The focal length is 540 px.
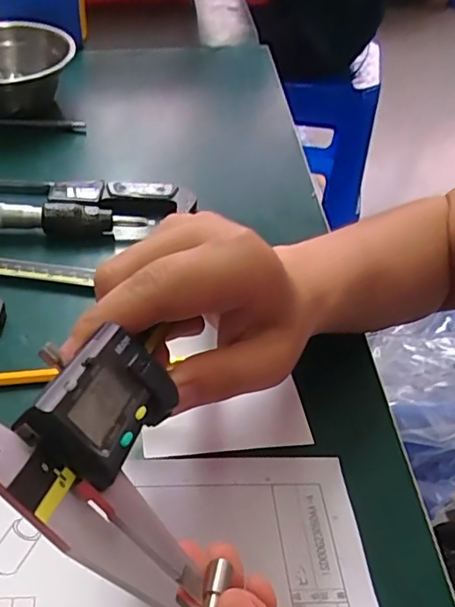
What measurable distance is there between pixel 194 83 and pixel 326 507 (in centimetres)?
58.8

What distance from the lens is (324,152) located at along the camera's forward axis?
5.117 ft

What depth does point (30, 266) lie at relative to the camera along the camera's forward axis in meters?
0.368

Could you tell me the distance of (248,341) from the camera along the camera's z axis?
214mm

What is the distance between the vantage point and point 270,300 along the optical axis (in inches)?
8.21

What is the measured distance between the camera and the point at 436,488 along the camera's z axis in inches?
25.04

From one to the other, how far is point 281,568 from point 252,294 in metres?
0.129

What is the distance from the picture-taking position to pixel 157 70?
2.194 ft

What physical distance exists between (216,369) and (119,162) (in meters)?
0.606

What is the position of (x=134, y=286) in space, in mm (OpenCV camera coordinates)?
(-33, -5, 186)

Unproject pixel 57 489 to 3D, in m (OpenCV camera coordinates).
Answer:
(-0.041, 0.045, 0.122)

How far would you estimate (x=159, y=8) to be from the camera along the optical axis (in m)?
0.763

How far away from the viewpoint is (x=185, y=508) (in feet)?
0.826

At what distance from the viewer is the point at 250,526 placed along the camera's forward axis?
25.1 centimetres

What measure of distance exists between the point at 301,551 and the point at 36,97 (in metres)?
0.457

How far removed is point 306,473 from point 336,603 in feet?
0.214

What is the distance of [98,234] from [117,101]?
321 millimetres

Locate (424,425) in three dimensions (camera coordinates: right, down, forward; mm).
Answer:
(237, 155, 695)
